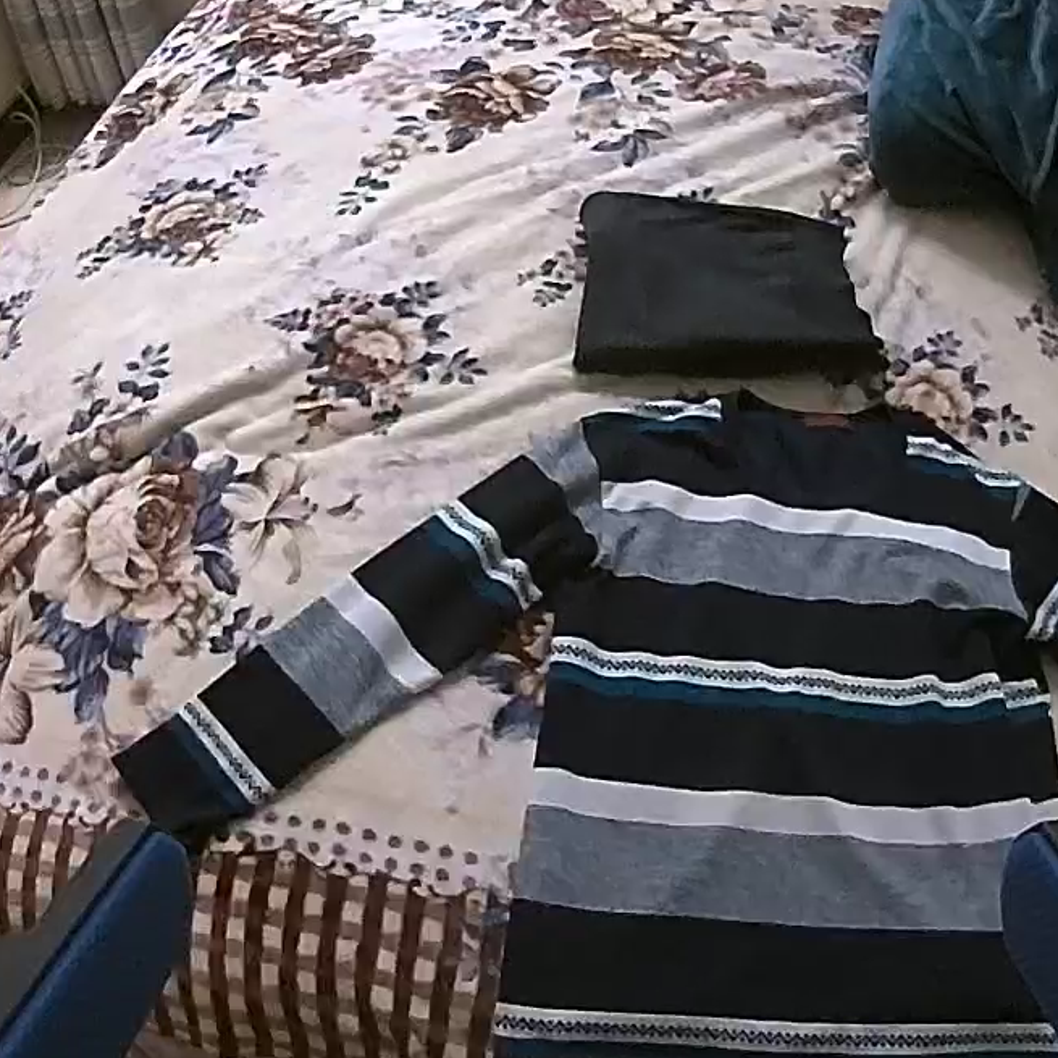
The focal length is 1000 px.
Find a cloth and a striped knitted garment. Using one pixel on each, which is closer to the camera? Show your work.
Cloth: at (687, 288), depth ≈ 91.0 cm
Striped knitted garment: at (795, 719), depth ≈ 65.8 cm
Compare the depths: 65.8 < 91.0
Closer: striped knitted garment
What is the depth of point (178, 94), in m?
1.180
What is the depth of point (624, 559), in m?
0.760
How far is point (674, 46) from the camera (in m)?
1.206
